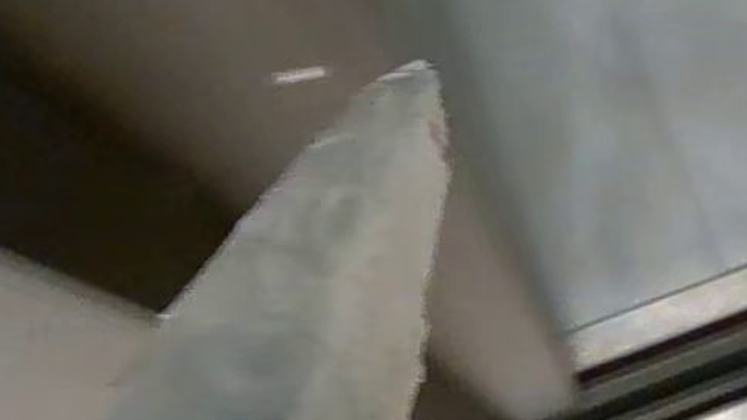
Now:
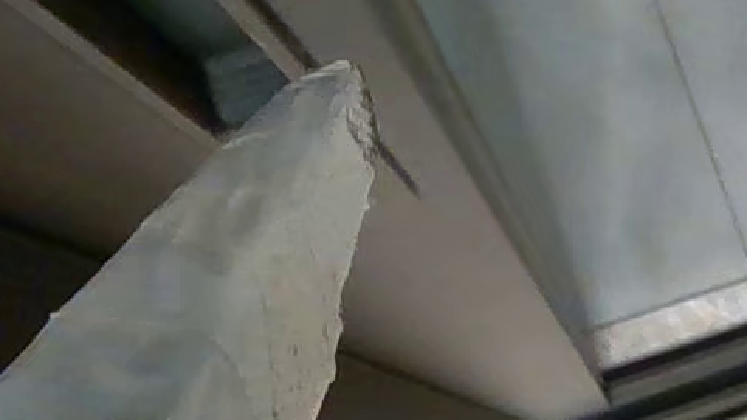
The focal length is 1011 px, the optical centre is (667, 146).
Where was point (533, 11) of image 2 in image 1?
[500, 30]
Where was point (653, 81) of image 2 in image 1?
[617, 93]
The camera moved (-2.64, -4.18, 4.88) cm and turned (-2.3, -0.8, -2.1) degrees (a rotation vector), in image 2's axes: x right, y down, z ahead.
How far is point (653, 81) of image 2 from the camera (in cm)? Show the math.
Same point in image 1: (617, 93)
Lens distortion: small
Corrected for the turn = (617, 93) rotated by (2.3, 0.8, 2.1) degrees = (634, 51)
Parallax in y = 51 − 81 = -30 px
Pixels from centre = 51 − 146 = -95 px
Depth = (focal length × move down − pixels from centre × move ahead) ÷ parallax = (1011 × (-4.18) − (-95) × 4.88) ÷ (-30) = (-4225.98 − (-463.6)) ÷ (-30) = -3762.38 ÷ (-30) = 125.4 cm
